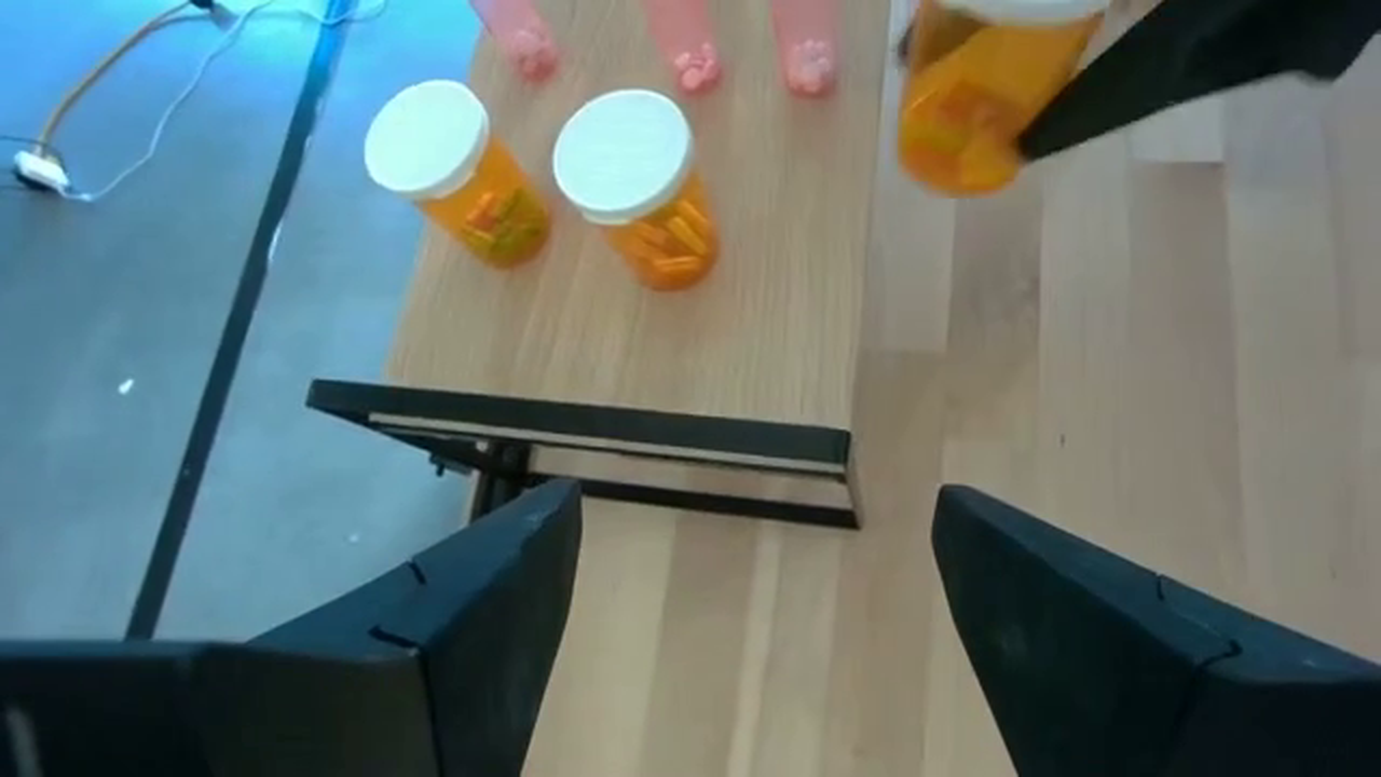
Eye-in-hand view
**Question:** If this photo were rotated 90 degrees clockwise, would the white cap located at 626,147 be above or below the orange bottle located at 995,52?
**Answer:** Above.

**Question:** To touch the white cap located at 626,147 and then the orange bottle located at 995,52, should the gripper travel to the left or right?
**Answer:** Right.

